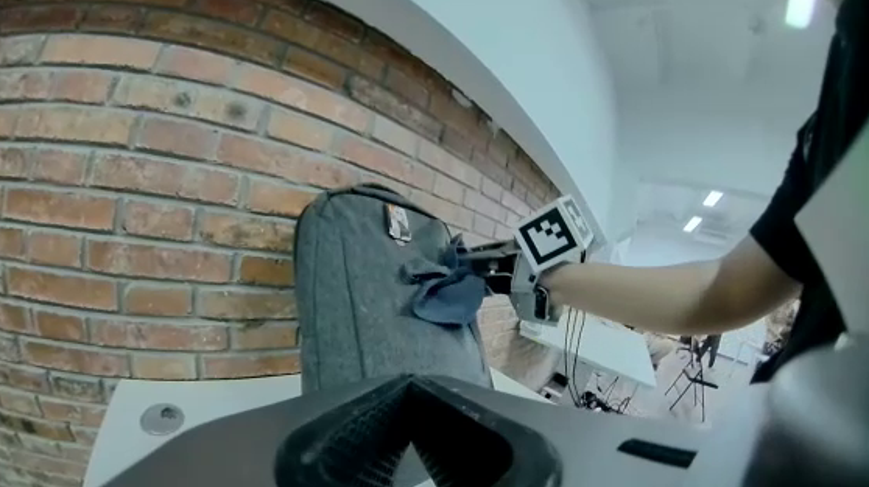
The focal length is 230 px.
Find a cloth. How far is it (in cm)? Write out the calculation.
Position in the image: (450, 294)
Endpoints: (431, 262), (463, 326)
Size in the image = sqrt((463 - 431)**2 + (326 - 262)**2) = 72 px
Physical size ~ 10.5 cm
Depth = focal length * physical size / size in the image = 230 * 10.5 / 72 = 33.5 cm
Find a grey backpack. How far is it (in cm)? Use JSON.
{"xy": [360, 330], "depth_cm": 23.2}
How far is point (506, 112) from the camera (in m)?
0.496
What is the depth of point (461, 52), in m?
0.338
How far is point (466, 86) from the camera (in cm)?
44.1
